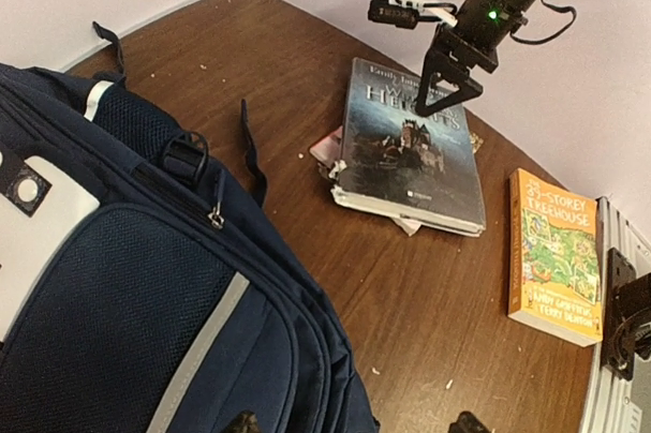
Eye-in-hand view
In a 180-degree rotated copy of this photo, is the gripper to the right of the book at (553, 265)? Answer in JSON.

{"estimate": "yes"}

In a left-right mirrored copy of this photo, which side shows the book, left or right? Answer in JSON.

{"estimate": "left"}

